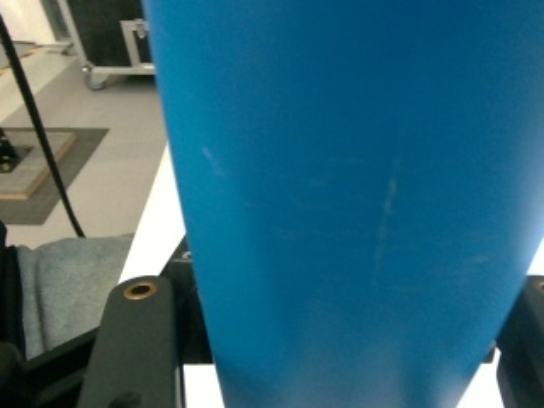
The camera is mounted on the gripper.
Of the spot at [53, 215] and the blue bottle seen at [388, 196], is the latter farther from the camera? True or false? False
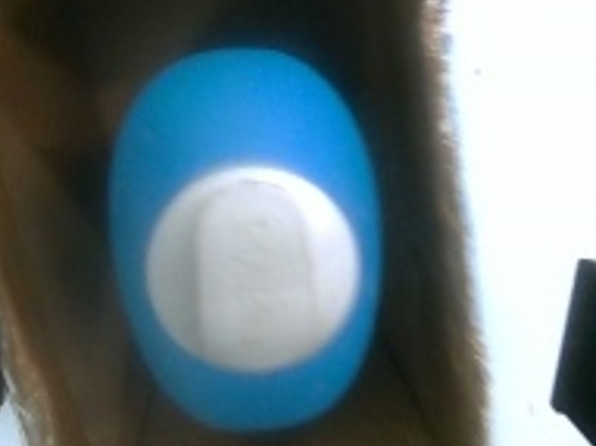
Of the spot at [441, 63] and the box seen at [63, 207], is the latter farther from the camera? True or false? True
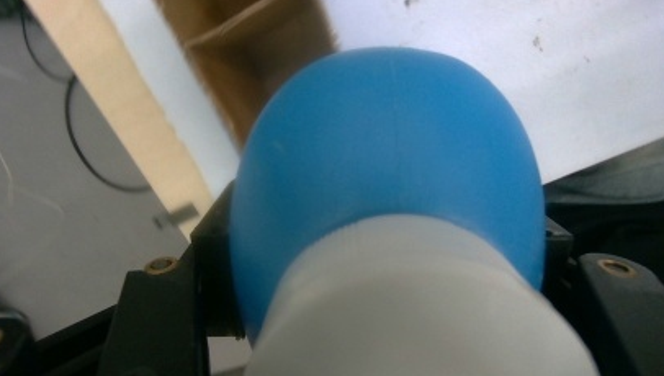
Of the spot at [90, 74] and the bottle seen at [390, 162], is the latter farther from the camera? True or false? False
